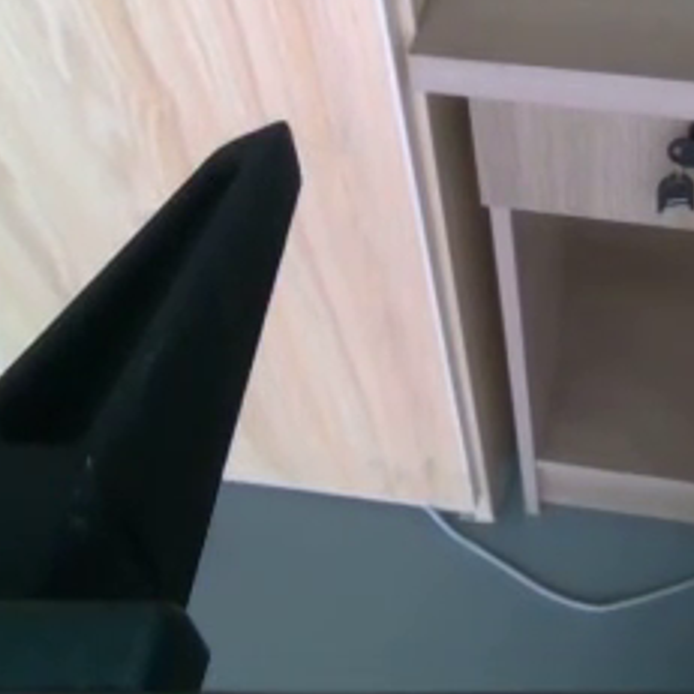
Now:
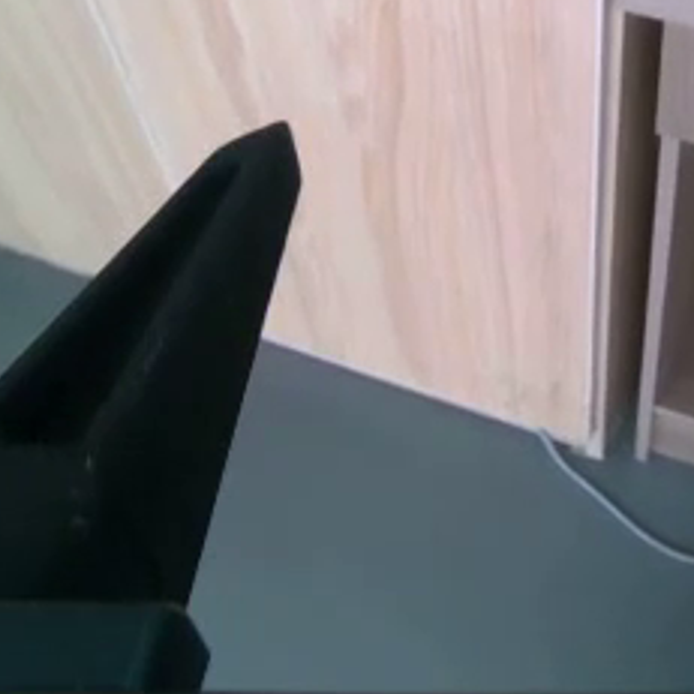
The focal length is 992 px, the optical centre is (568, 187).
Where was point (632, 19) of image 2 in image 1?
[434, 99]
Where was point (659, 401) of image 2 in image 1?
[540, 456]
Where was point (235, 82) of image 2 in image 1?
[10, 212]
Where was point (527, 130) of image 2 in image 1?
[344, 221]
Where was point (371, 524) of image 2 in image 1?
[255, 640]
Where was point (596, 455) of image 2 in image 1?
[486, 518]
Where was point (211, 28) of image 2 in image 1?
out of view
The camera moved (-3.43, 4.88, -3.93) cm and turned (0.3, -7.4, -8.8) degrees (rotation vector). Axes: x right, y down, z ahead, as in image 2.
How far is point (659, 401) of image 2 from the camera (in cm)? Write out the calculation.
In image 1: (540, 456)
Lens distortion: small
Corrected for the turn = (540, 456) rotated by (-0.3, 7.4, 8.8) degrees = (626, 464)
Parallax in y = 464 - 401 = 63 px
Pixels from centre = 464 - 187 = 277 px
Depth = (focal length × move down - pixels from centre × move ahead) / parallax = (992 × 4.88 - 277 × (-3.93)) / 63 = (4840.96 - (-1088.61)) / 63 = 5929.57 / 63 = 94.1 cm
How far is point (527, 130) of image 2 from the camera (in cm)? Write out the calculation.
In image 1: (344, 221)
Lens distortion: small
Corrected for the turn = (344, 221) rotated by (-0.3, 7.4, 8.8) degrees = (472, 201)
Parallax in y = 201 - 130 = 71 px
Pixels from centre = 201 - 187 = 14 px
Depth = (focal length × move down - pixels from centre × move ahead) / parallax = (992 × 4.88 - 14 × (-3.93)) / 71 = (4840.96 - (-55.02)) / 71 = 4895.98 / 71 = 69.0 cm
